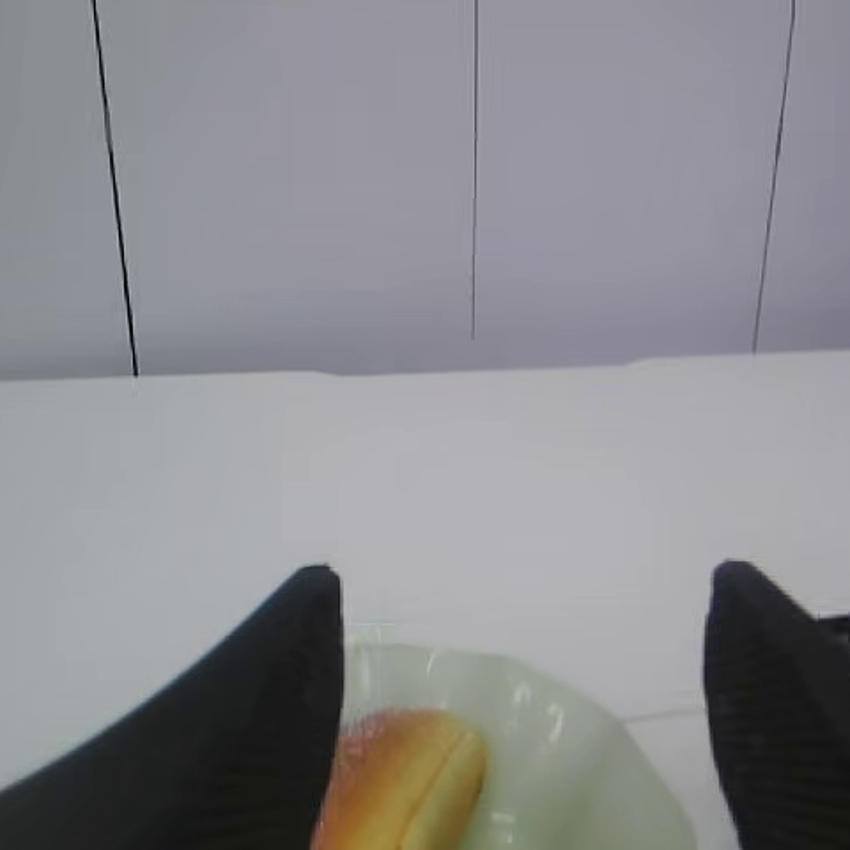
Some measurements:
Measured only along the gripper's pointing direction, how far away from the fingertips is the bread located at x=404, y=787? Use a full sentence.
In the pointing direction, the distance still to close between the jaws and the bread located at x=404, y=787 is 5.9 in.

Is the bread located at x=404, y=787 positioned to the left or right of the gripper in this frame? Use a full sentence.
For alignment with the bread located at x=404, y=787, the direction of travel is left.

Determine the vertical component, in the gripper camera image, of the bread located at x=404, y=787's offset from the gripper's pointing line. Use a full sentence.
Looking through the wrist camera, the vertical separation between the gripper's forward line and the bread located at x=404, y=787 is 7.1 in down.

